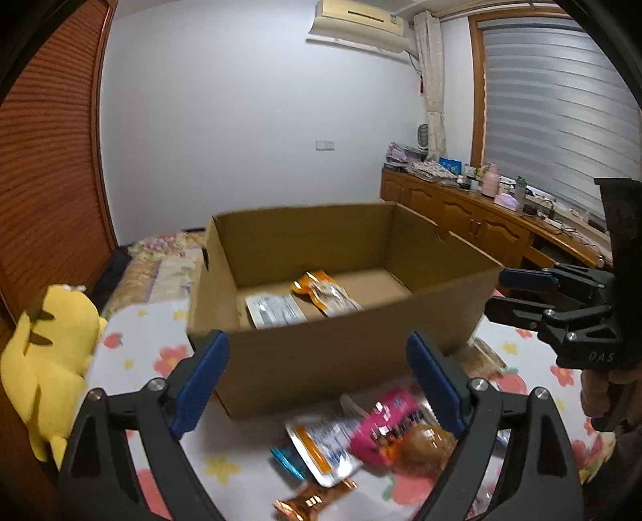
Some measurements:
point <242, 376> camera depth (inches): 6
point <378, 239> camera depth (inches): 17
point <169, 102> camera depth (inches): 52
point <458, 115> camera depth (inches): 61
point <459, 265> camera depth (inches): 11
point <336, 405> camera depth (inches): 8
